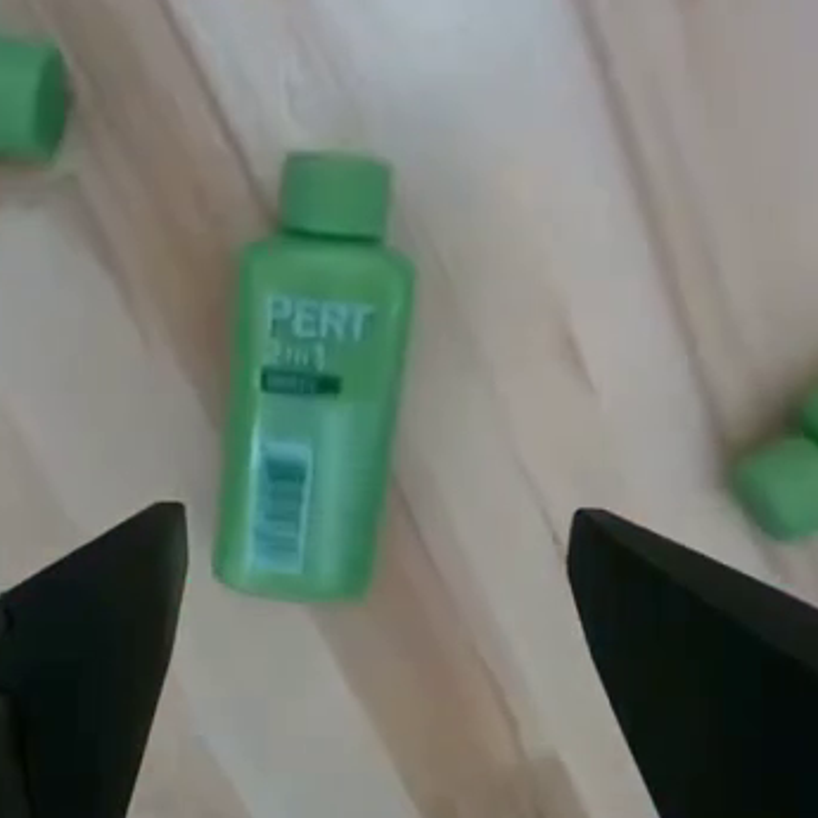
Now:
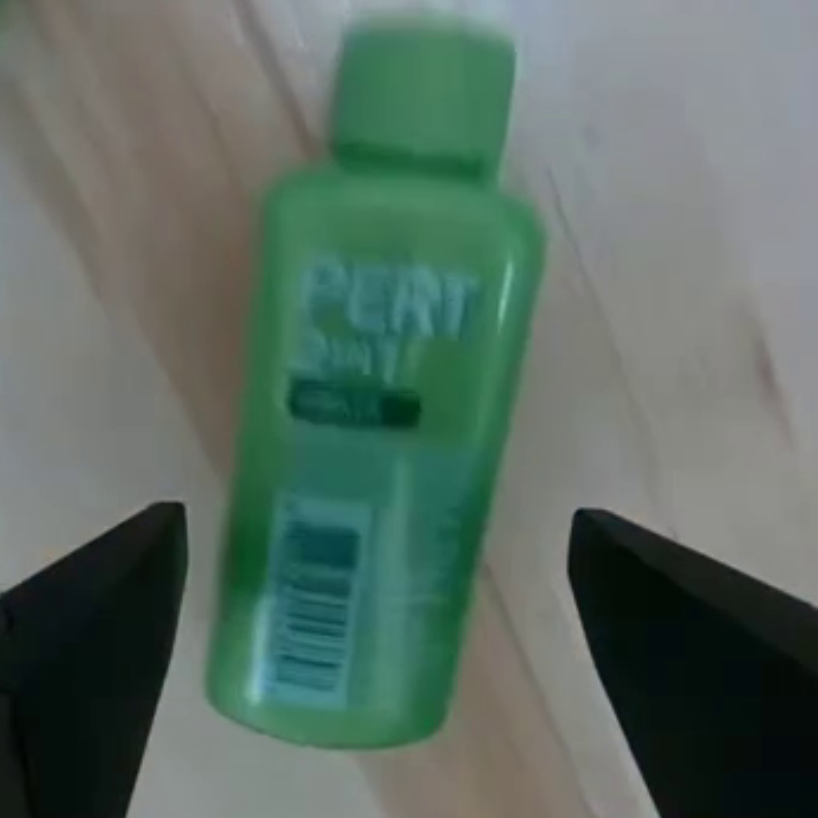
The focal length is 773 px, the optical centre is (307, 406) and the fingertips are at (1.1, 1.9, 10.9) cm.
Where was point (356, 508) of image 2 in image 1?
[304, 445]
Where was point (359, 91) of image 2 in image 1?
[296, 195]
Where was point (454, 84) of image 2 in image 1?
[355, 192]
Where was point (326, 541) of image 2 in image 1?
[285, 459]
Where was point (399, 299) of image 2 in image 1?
[323, 319]
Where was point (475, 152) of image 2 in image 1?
[370, 231]
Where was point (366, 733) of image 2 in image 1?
[316, 593]
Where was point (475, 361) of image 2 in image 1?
[374, 354]
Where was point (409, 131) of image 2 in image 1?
[328, 220]
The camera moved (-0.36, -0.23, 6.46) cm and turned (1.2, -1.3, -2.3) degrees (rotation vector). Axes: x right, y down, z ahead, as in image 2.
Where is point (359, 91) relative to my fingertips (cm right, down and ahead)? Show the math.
Same point in image 1: (296, 195)
Lens distortion: small
Without the rotation = (296, 195) rotated by (-1.2, 1.3, 2.3) degrees = (322, 212)
Disparity in y = 212 − 91 = 121 px
Pixels from centre = 212 − 406 = -194 px
Depth = (focal length × move down − pixels from centre × move ahead) ÷ disparity = (773 × (-0.23) − (-194) × 6.46) ÷ 121 = (-177.79 − (-1253.24)) ÷ 121 = 1075.45 ÷ 121 = 8.9 cm
Right of the camera = (x − centre x) × depth ÷ focal length = (359 − 307) × 8.9 ÷ 773 = 0.6 cm
Down from the camera = (y − centre y) × depth ÷ focal length = (91 − 406) × 8.9 ÷ 773 = -3.6 cm
From the fingertips = (right, down, depth) − fingertips = (0.6, -3.6, 8.9) − (1.1, 1.9, 10.9) = (-0.5, -5.5, -2.0) cm
Would the fingertips close on that exact spot? no
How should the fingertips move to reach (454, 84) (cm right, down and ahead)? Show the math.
Same point in image 1: (355, 192)
Lens distortion: small
Without the rotation = (355, 192) rotated by (-1.2, 1.3, 2.3) degrees = (381, 211)
Disparity in y = 211 − 84 = 127 px
Pixels from centre = 211 − 406 = -195 px
Depth = (focal length × move down − pixels from centre × move ahead) ÷ disparity = (773 × (-0.23) − (-195) × 6.46) ÷ 127 = (-177.79 − (-1259.7)) ÷ 127 = 1081.91 ÷ 127 = 8.5 cm
Right of the camera = (x − centre x) × depth ÷ focal length = (454 − 307) × 8.5 ÷ 773 = 1.6 cm
Down from the camera = (y − centre y) × depth ÷ focal length = (84 − 406) × 8.5 ÷ 773 = -3.5 cm
From the fingertips = (right, down, depth) − fingertips = (1.6, -3.5, 8.5) − (1.1, 1.9, 10.9) = (0.5, -5.4, -2.4) cm
Would the fingertips close on that exact spot? no
